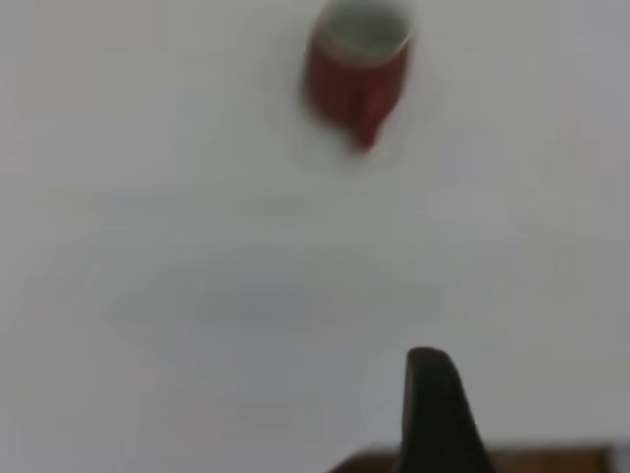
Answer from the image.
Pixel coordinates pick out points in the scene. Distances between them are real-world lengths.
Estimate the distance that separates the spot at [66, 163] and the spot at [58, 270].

9.4 cm.

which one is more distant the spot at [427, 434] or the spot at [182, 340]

The spot at [182, 340].

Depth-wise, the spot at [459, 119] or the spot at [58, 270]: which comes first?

The spot at [58, 270].

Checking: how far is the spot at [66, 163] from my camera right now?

52.4 cm.

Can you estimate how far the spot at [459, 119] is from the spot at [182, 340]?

30.2 cm.

